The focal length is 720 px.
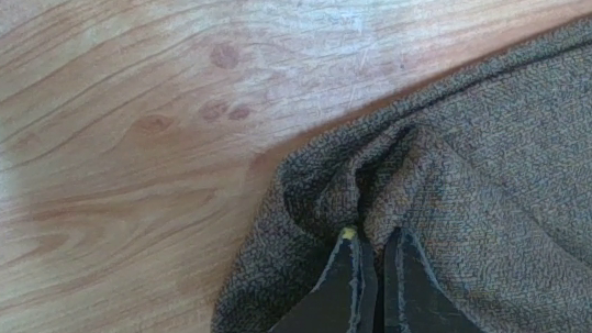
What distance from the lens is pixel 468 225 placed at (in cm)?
16.3

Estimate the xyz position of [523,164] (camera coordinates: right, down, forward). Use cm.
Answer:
(5.5, -0.1, 16.7)

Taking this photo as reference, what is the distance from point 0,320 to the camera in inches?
5.55

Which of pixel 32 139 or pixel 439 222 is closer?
pixel 32 139

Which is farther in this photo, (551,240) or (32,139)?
(551,240)

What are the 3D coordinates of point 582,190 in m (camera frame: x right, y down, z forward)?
(0.073, 0.006, 0.174)

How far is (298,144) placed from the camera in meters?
0.148

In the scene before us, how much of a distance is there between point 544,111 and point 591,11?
0.085 ft

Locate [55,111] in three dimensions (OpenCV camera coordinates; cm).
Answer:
(-4.2, -1.0, 13.3)

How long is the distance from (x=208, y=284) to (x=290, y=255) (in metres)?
0.018

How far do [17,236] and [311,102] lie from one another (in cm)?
6.1

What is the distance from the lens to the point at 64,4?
0.421 feet

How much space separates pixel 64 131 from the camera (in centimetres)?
13.4

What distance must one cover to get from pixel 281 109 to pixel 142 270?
4.2 cm

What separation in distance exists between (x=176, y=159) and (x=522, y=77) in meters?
0.079

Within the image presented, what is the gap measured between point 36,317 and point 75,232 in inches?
0.72

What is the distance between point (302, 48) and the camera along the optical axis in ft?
0.469

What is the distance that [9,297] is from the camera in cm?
14.0

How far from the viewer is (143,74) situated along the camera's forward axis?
136 mm

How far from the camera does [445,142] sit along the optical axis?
0.158 m
